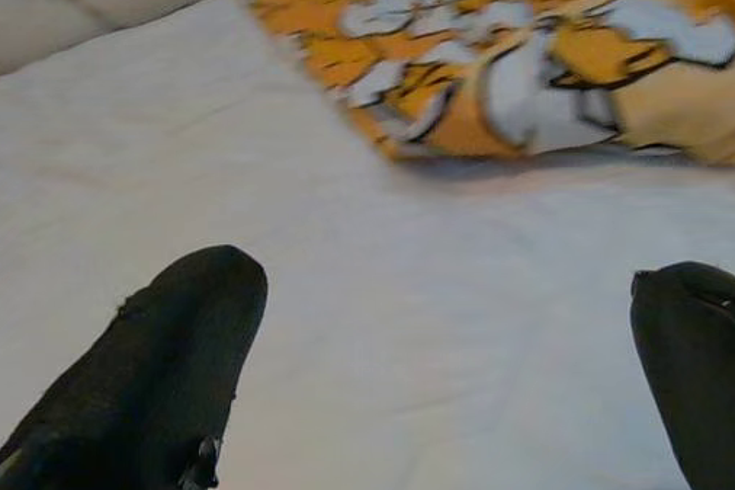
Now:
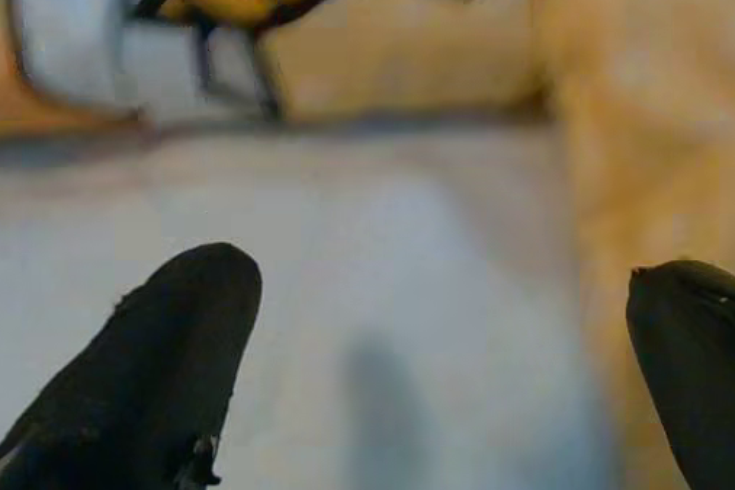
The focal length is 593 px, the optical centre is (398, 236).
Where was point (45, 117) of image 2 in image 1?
[483, 135]
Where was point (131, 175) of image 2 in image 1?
[515, 171]
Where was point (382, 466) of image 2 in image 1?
hidden
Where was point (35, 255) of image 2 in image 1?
[465, 203]
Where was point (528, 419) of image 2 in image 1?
out of view
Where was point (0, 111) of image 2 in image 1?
[464, 130]
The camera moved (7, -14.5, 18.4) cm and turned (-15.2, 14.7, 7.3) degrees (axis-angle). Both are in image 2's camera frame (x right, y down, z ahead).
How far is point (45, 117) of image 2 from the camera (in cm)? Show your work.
Same point in image 1: (483, 135)
Lens distortion: small
Corrected for the turn = (483, 135) rotated by (15.2, -14.7, -7.3) degrees = (305, -40)
Parallax in x = 305 - 45 = 260 px
Pixels from centre = 305 - 398 = -93 px
Depth = (focal length * move right - pixels from centre * move ahead) / parallax = (593 * 7 - (-93) * 18.4) / 260 = (4151 - (-1711.2)) / 260 = 5862.2 / 260 = 22.5 cm
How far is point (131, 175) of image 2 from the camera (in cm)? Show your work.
Same point in image 1: (515, 171)
Lens distortion: small
Corrected for the turn = (515, 171) rotated by (15.2, -14.7, -7.3) degrees = (343, -1)
Parallax in x = 343 - 131 = 212 px
Pixels from centre = 343 - 398 = -55 px
Depth = (focal length * move right - pixels from centre * move ahead) / parallax = (593 * 7 - (-55) * 18.4) / 212 = (4151 - (-1012)) / 212 = 5163 / 212 = 24.4 cm
